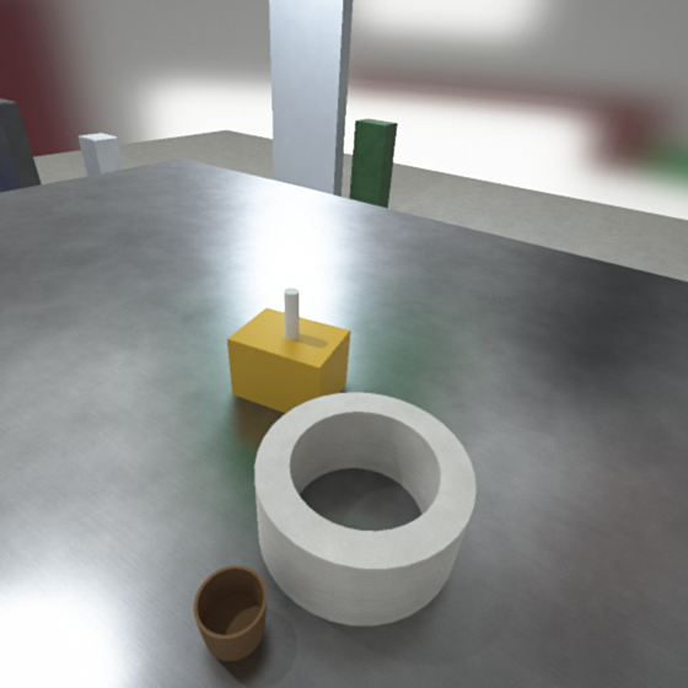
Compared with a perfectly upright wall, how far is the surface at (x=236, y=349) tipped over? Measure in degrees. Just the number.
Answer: 1
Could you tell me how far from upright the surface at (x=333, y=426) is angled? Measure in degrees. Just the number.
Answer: 0
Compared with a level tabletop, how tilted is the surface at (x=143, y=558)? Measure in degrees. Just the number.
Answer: 0
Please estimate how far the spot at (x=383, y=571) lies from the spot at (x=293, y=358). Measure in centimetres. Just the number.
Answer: 14.8
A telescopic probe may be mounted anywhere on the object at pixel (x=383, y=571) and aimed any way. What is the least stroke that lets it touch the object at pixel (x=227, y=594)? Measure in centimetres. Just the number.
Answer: 1.1
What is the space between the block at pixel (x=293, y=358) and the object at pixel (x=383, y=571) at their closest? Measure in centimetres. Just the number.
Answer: 2.5
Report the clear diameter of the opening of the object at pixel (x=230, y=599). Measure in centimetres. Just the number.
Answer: 2.7
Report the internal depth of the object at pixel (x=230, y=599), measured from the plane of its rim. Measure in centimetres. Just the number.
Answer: 2.0
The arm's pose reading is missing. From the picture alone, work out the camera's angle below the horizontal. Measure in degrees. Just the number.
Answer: 34
